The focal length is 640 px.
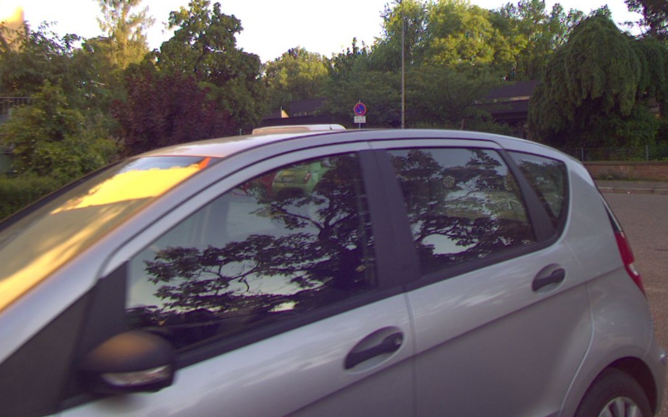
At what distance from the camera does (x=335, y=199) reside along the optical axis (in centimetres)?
371

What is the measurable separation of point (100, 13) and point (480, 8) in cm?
4045

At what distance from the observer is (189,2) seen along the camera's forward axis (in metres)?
50.6

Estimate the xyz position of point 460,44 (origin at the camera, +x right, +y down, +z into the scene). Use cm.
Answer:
(1249, -1562, 6188)

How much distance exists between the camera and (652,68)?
2414 cm

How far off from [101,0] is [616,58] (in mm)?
59190

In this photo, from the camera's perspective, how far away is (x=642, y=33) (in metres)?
29.8

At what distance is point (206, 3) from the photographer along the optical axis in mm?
49867

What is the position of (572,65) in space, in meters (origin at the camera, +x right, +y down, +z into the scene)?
(8.82, -5.09, 23.30)

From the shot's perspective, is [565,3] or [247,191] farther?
[565,3]

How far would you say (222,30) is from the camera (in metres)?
48.2

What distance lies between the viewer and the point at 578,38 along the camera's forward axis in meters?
23.5

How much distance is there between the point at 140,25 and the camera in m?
69.3

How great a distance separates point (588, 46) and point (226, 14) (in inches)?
1345

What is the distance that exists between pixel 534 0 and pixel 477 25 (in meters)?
12.3

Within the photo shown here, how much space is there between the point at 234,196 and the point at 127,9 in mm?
71412

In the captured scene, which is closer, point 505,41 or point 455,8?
point 505,41

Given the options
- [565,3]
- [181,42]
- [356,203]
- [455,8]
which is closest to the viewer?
[356,203]

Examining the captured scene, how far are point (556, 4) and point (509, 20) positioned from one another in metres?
5.39

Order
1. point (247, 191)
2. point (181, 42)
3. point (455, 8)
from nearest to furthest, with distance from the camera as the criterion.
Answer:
1. point (247, 191)
2. point (181, 42)
3. point (455, 8)

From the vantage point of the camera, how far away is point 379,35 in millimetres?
77522

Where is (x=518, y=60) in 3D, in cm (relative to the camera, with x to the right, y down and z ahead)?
(1941, -1512, 6643)

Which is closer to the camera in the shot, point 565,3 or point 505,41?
point 505,41
